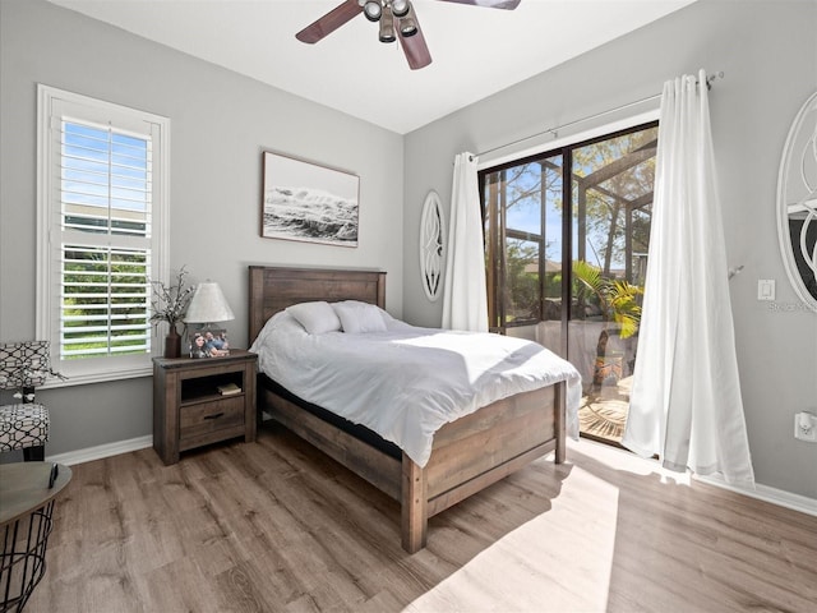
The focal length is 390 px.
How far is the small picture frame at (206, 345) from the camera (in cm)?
282.4
